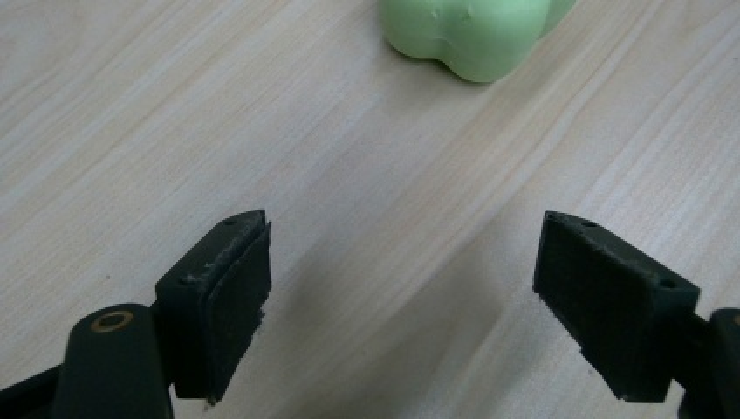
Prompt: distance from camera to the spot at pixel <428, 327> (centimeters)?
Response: 11.7 cm

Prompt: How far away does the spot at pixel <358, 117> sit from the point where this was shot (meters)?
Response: 0.133 m

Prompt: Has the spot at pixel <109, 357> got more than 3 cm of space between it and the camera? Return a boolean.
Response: True

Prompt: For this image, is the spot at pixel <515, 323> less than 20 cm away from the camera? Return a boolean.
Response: True

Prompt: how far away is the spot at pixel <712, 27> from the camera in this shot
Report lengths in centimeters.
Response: 14.3 cm

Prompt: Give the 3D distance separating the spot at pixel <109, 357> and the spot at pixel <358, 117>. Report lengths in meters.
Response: 0.101 m

